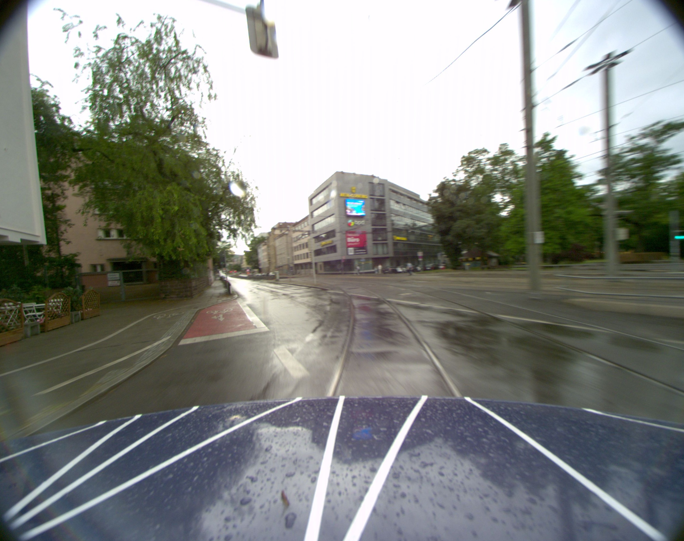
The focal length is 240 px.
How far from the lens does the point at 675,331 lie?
517 centimetres

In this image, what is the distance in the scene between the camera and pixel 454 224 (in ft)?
104

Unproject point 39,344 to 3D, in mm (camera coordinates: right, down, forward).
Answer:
(-8361, 2036, 6762)

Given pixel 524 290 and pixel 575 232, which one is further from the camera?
pixel 575 232

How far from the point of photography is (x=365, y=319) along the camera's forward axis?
796 centimetres

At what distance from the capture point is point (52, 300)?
797 cm

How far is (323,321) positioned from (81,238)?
122 ft

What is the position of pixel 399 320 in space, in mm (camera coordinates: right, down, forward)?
(1776, 1539, 7429)

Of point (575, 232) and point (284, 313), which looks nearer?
point (284, 313)

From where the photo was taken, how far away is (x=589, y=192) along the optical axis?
89.3ft

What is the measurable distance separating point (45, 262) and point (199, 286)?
28.0ft

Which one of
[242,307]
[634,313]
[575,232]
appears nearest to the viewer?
[634,313]

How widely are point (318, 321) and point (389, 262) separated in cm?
4637

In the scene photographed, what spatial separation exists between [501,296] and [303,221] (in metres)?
66.8

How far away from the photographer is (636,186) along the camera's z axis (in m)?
27.2

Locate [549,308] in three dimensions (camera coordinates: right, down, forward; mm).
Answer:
(6912, 1277, 8064)

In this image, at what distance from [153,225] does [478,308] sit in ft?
58.9

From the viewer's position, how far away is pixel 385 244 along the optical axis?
51.1m

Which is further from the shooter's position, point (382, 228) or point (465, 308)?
point (382, 228)

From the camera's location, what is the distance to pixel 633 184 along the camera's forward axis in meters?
23.0

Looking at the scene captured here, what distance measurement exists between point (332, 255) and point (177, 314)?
39.8m

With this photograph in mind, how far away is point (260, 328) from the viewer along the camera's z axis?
7.45 m

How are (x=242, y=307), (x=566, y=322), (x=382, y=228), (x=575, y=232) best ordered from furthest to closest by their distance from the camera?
1. (x=382, y=228)
2. (x=575, y=232)
3. (x=242, y=307)
4. (x=566, y=322)
